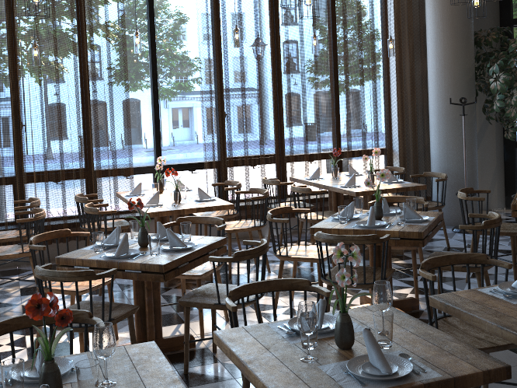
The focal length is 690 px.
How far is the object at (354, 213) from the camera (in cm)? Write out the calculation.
Edge pixels: (328, 218), (368, 211)
True size ≈ 32.0 cm
Size in the image = √((368 - 328)² + (218 - 211)²) = 41 px
Depth = focal length × true size / size in the image = 690 × 32.0 / 41 = 538.5 cm
